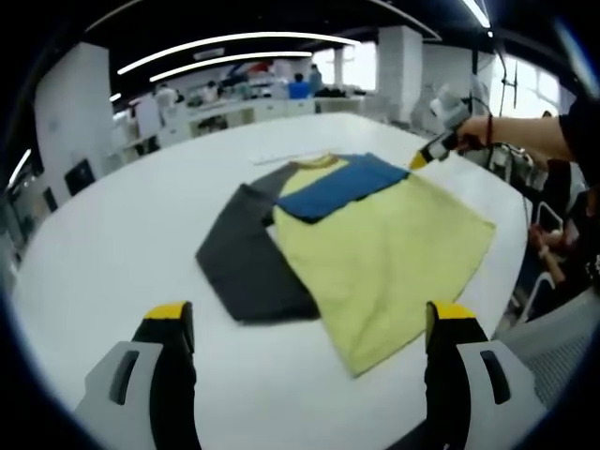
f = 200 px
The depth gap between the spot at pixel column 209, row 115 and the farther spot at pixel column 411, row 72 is 108.1 centimeters.
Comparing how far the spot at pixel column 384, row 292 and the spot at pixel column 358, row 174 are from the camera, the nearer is the spot at pixel column 384, row 292.
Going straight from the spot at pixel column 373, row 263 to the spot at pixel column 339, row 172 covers 24.7 centimeters.
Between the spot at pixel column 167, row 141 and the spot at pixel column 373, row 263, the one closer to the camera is the spot at pixel column 373, row 263.
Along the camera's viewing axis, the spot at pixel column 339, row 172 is 41.8 centimeters out.
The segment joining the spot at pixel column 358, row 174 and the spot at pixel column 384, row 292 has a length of 27.7 centimeters.
